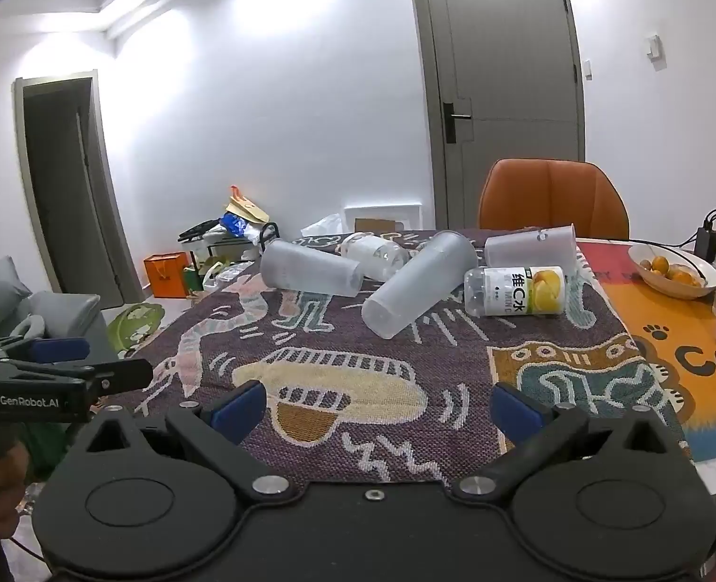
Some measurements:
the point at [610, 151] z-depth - 121.3 cm
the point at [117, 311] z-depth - 250.9 cm
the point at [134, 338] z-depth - 203.8 cm
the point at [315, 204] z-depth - 209.7 cm
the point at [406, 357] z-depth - 38.5 cm
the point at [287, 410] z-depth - 32.9 cm
